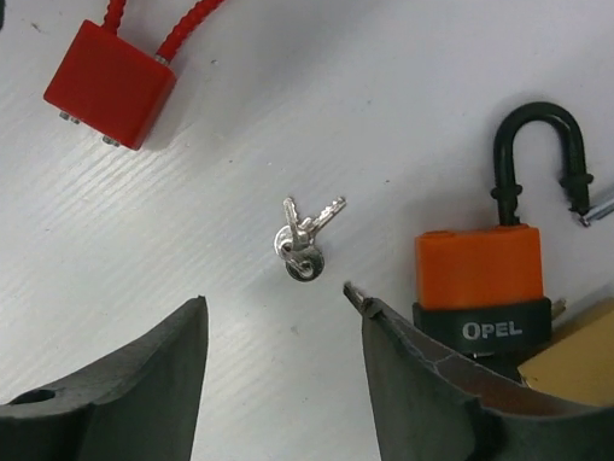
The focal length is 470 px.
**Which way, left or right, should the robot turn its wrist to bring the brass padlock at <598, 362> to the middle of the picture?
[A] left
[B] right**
B

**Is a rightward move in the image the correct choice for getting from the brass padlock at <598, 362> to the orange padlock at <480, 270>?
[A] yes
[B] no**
B

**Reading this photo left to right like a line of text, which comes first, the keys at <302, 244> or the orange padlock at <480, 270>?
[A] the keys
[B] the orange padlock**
A

